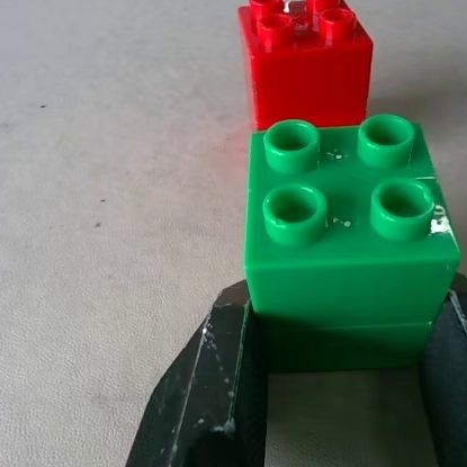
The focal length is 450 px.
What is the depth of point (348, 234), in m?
0.07
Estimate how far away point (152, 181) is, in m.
0.14
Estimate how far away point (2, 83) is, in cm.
19.0
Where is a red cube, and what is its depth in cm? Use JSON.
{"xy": [306, 48], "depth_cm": 10.8}
